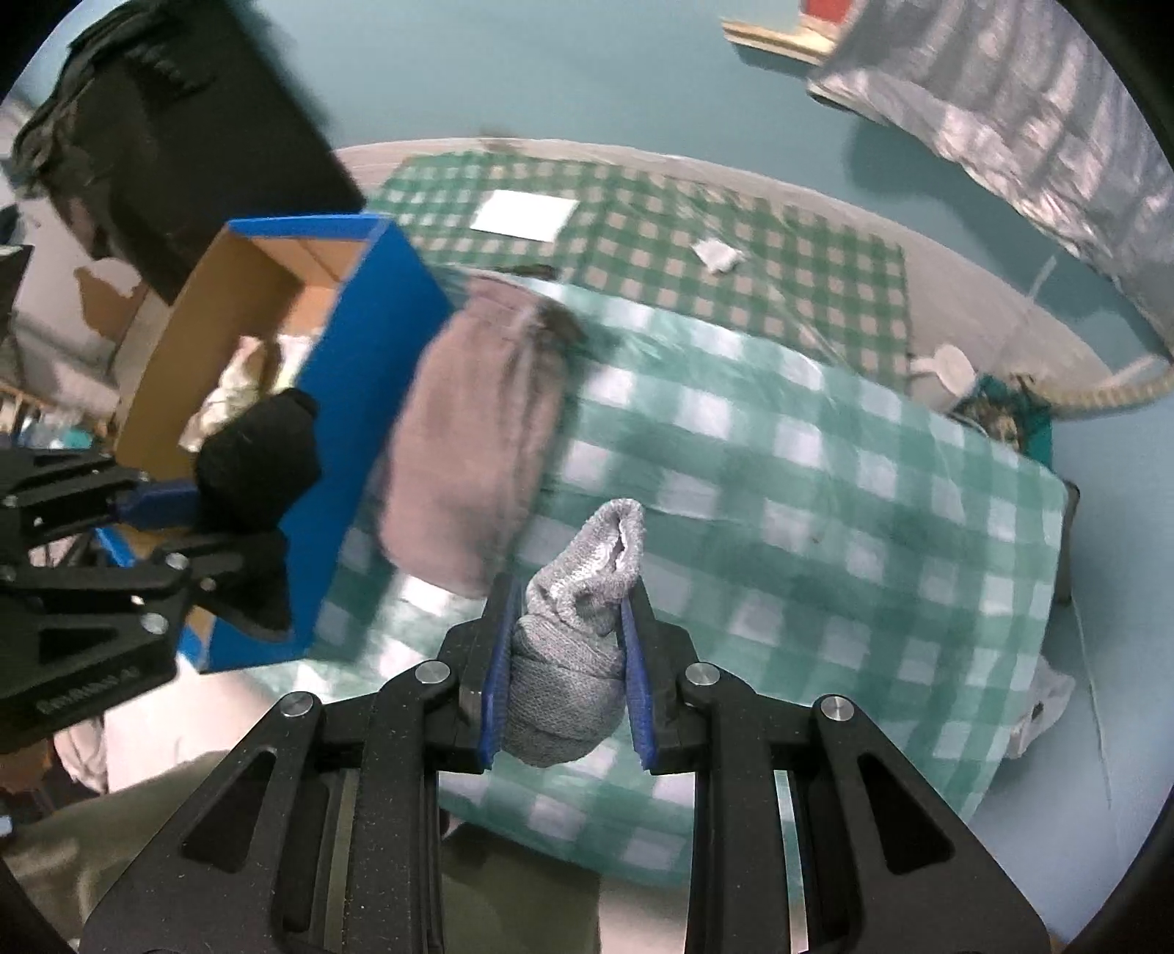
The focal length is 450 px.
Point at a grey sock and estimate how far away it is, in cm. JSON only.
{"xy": [569, 657], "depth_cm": 9.6}
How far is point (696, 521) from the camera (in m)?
0.277
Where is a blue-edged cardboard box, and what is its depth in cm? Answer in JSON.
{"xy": [381, 286], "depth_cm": 25.2}
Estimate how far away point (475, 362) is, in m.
0.266
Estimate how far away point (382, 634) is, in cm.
28.8
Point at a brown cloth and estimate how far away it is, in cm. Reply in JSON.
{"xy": [483, 405], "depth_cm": 27.0}
